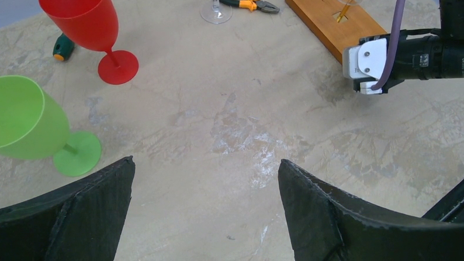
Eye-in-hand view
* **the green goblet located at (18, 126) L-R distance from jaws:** left: 243 millimetres
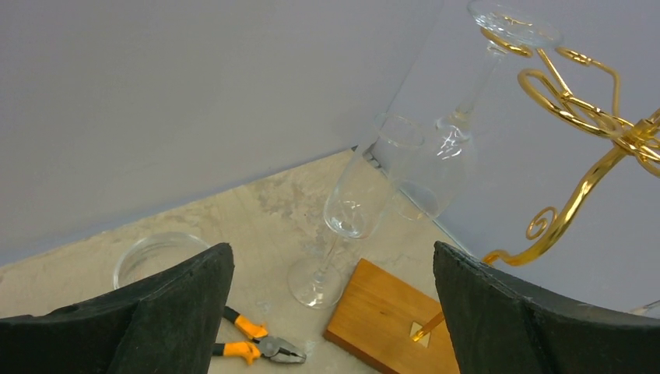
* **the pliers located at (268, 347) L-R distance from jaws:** left: 69 millimetres
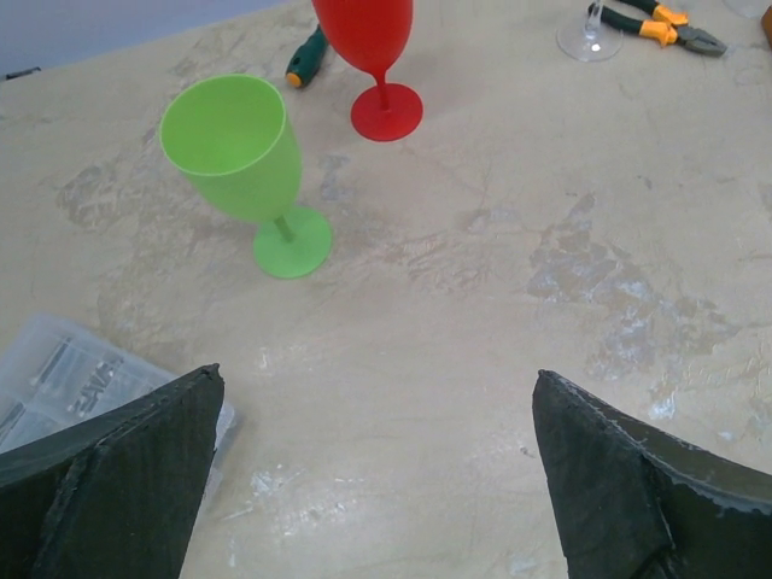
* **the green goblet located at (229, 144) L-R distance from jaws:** left: 123 millimetres
